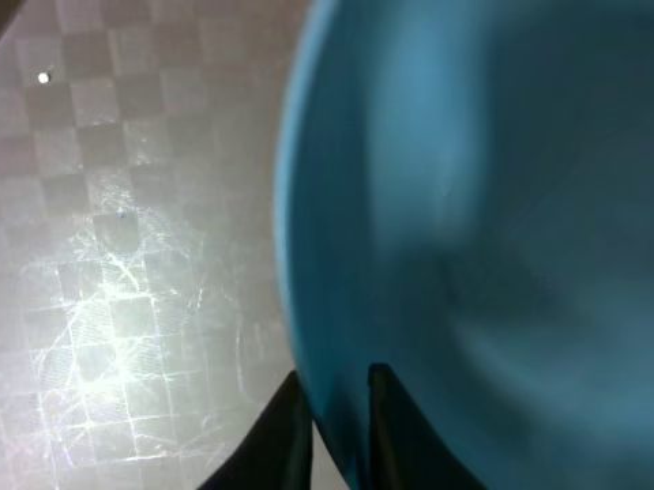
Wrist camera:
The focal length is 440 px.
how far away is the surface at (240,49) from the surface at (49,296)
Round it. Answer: 9 cm
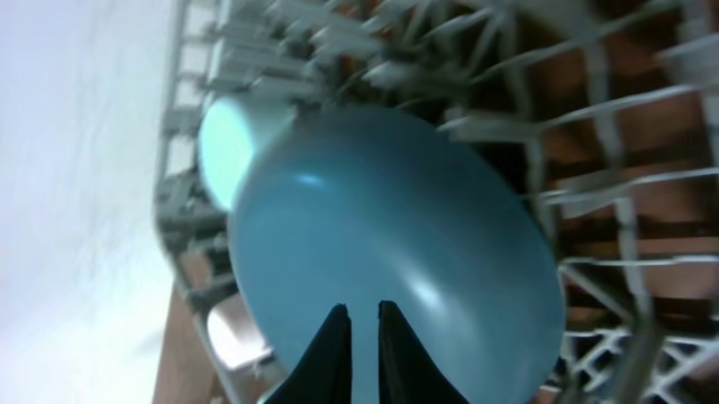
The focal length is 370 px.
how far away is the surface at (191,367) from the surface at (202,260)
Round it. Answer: 41 cm
